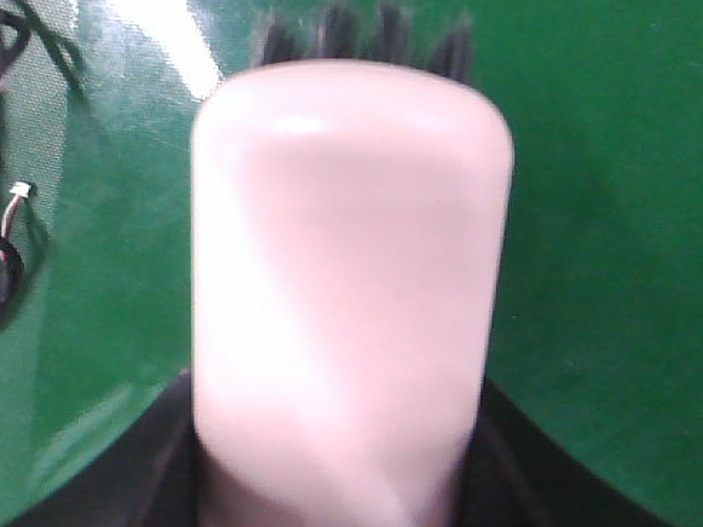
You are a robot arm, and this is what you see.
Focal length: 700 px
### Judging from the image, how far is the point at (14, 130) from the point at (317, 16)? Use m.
0.109 metres.

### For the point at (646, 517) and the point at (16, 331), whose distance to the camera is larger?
The point at (16, 331).

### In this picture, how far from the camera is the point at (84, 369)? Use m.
0.257 metres.

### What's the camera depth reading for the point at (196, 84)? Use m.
0.227 metres.

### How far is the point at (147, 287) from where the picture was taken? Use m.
0.248 metres.

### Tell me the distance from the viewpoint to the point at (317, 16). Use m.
0.221 metres.

